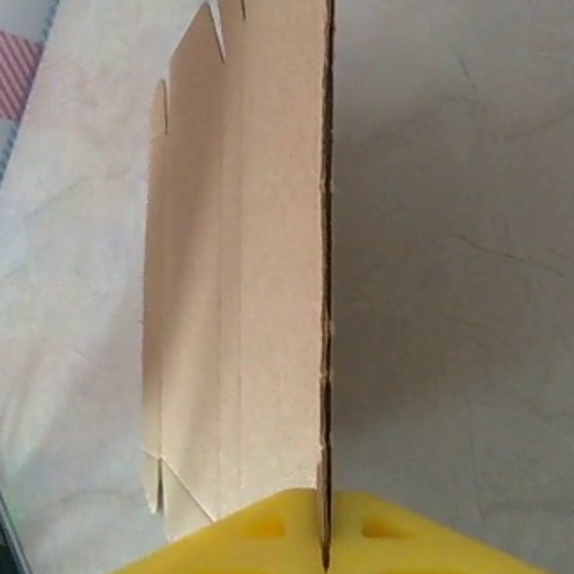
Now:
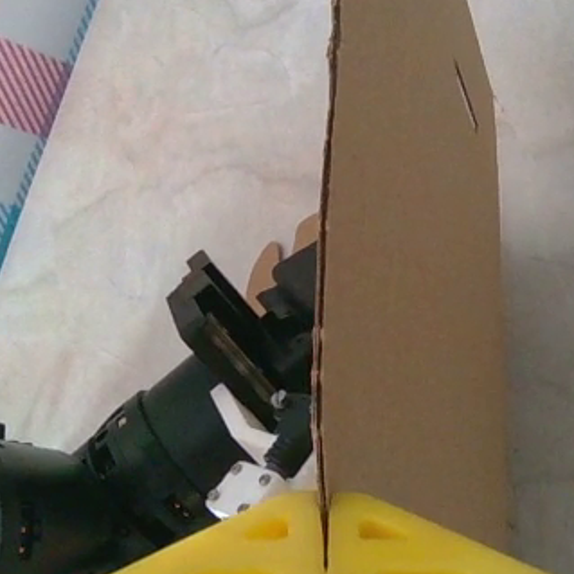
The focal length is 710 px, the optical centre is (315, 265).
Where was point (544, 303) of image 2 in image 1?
[516, 306]
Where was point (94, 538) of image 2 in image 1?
moved
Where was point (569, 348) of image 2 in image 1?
[543, 358]
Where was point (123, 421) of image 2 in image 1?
moved
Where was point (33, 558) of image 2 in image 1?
moved
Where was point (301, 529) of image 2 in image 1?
on the gripper
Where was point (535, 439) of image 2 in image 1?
[505, 462]
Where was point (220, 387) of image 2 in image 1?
moved
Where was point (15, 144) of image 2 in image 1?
out of view
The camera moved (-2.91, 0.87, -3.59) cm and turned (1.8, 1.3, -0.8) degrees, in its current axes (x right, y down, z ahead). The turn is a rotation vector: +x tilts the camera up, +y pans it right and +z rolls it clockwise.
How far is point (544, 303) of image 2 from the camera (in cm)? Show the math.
In image 1: (516, 306)
Lens distortion: small
Corrected for the turn = (516, 306) rotated by (-1.8, -1.3, 0.8) degrees = (498, 331)
Parallax in x = 498 - 544 = -46 px
Pixels from centre = 498 - 315 = 183 px
Depth = (focal length · move right - pixels from centre · move ahead) / parallax = (710 · (-2.91) - 183 · (-3.59)) / (-46) = (-2066.1 - (-656.97)) / (-46) = -1409.13 / (-46) = 30.6 cm
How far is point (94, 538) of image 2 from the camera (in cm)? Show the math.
In image 1: it moved, so can't triangulate
Depth ≈ 22.2 cm
